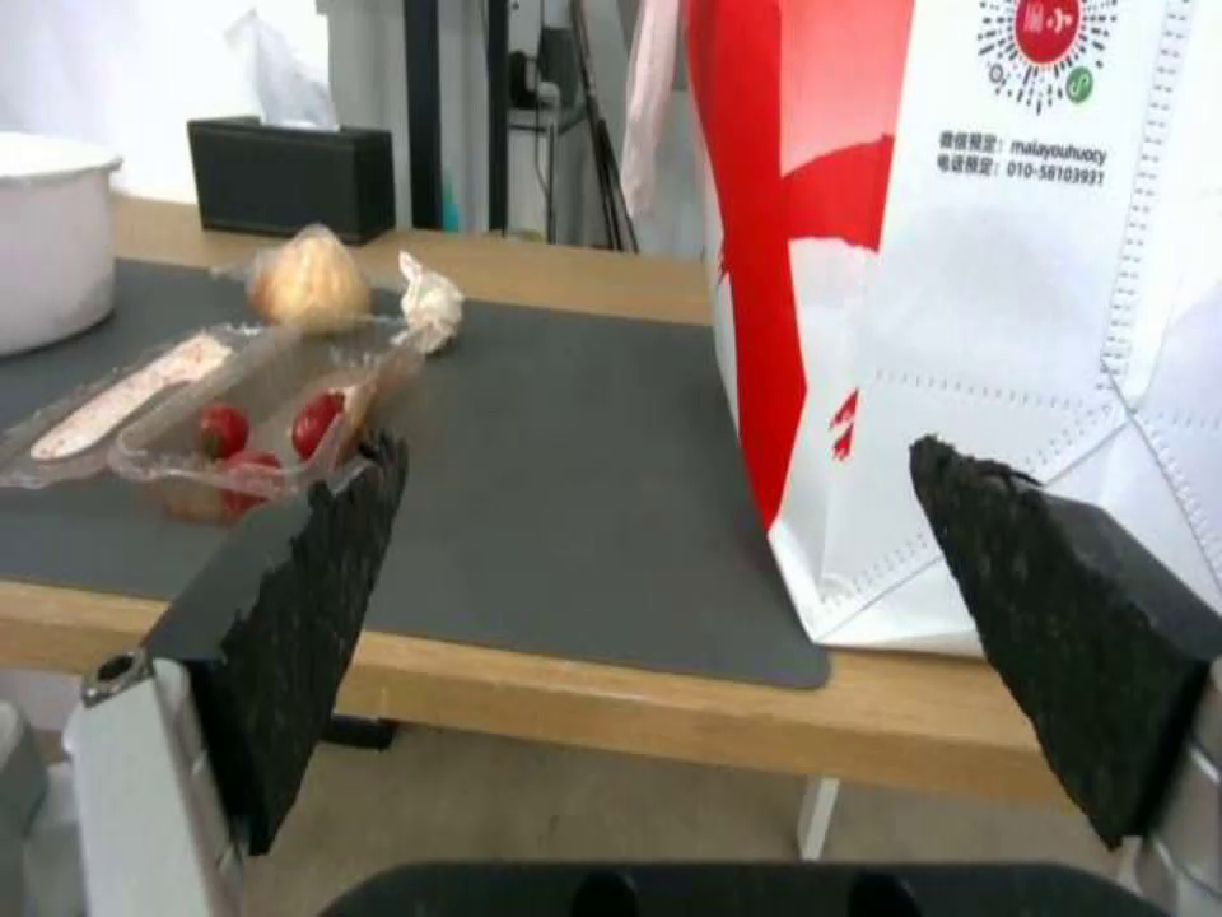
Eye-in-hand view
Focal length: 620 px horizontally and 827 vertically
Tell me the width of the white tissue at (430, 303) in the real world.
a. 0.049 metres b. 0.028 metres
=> a. 0.049 metres
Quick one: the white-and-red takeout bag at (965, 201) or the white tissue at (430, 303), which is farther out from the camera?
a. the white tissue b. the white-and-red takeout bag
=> a. the white tissue
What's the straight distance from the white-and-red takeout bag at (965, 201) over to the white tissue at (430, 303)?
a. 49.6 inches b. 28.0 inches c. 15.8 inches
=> c. 15.8 inches
